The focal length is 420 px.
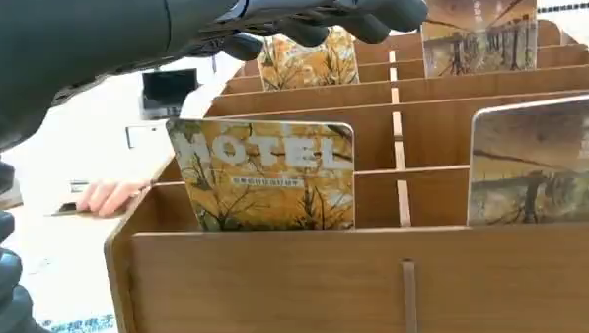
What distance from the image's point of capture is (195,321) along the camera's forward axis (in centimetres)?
15.2

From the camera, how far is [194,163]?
0.435 ft

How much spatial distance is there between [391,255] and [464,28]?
132 millimetres

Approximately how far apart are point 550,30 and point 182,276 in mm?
235

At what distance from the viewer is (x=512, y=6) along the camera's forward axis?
0.195 metres

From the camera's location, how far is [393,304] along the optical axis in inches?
5.23

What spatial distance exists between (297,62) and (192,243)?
0.126 m

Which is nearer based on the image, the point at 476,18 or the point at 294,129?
the point at 294,129

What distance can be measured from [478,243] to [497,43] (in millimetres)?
126

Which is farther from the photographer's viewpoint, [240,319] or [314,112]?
[314,112]

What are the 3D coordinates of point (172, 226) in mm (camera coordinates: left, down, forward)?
(50, 24, 177)

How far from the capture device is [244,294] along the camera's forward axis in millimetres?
144

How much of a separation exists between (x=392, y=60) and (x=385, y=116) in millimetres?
66

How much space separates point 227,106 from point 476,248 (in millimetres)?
151

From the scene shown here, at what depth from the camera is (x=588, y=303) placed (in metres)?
0.120

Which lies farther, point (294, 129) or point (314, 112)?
point (314, 112)

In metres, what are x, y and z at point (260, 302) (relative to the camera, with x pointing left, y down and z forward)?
(0.011, 0.046, 0.144)

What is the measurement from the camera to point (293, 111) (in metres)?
0.204

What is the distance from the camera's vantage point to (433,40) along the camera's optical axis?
8.21 inches

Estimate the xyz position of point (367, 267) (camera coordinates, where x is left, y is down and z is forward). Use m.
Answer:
(-0.023, 0.031, 0.132)

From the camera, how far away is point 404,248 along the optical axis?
0.421ft
